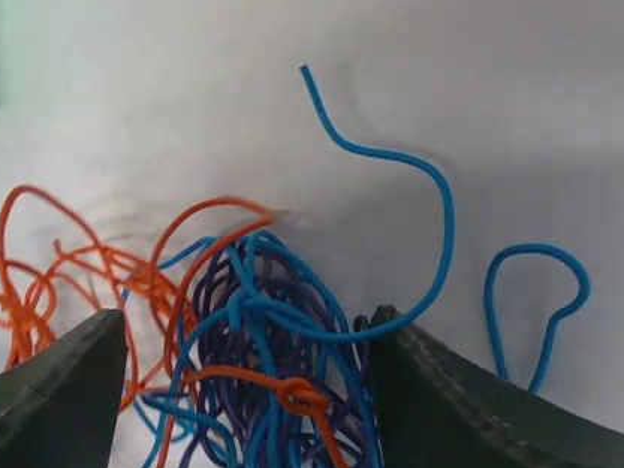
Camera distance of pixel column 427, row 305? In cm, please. 15.4
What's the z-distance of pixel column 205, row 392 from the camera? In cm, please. 17.5
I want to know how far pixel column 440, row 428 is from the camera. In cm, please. 9.6
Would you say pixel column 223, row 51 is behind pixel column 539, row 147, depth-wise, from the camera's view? yes
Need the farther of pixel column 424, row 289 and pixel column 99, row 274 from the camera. pixel column 99, row 274
